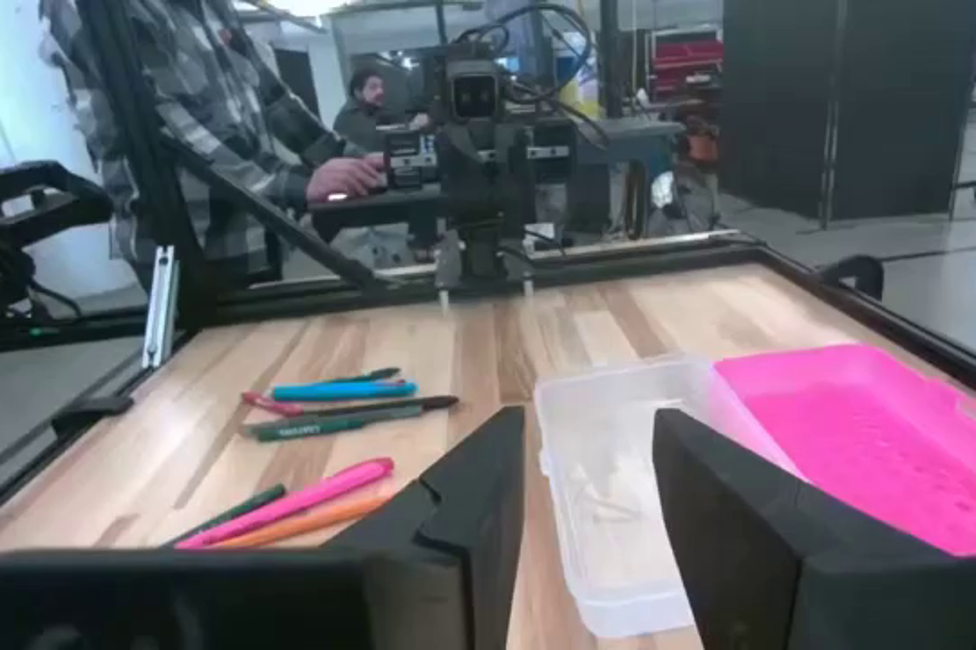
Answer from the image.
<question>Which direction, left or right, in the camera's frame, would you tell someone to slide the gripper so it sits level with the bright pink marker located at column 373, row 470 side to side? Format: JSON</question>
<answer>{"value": "left"}</answer>
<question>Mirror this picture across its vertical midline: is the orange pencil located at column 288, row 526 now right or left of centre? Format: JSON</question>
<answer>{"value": "right"}</answer>
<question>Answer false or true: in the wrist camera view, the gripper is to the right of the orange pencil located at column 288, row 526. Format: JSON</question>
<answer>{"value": "true"}</answer>
